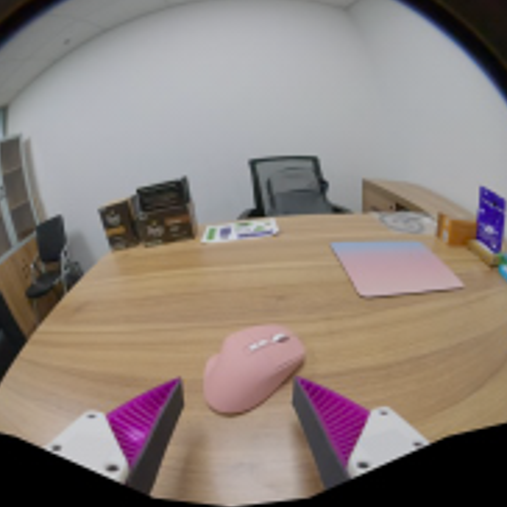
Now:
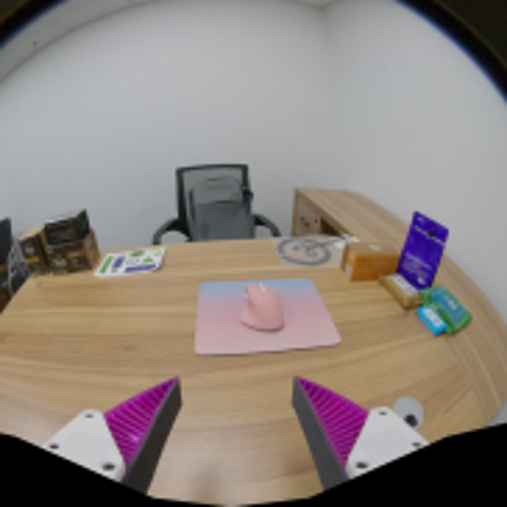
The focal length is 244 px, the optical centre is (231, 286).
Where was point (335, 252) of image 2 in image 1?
[426, 224]
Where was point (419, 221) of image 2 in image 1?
[485, 194]
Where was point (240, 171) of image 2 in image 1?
[311, 162]
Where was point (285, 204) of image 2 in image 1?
[354, 196]
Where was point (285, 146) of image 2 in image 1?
[345, 141]
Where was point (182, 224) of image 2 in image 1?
[261, 213]
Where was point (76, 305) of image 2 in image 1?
[190, 266]
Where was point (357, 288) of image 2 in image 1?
[455, 250]
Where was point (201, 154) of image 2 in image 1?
[267, 149]
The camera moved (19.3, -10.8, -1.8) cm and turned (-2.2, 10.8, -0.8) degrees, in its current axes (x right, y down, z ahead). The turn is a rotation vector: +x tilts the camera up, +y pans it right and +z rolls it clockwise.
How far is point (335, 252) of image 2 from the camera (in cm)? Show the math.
Same point in image 1: (426, 224)
Lens distortion: too large to triangulate
Depth ≈ 68.0 cm
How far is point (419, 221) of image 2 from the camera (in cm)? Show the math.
Same point in image 1: (485, 194)
Lens distortion: too large to triangulate
Depth ≈ 47.2 cm
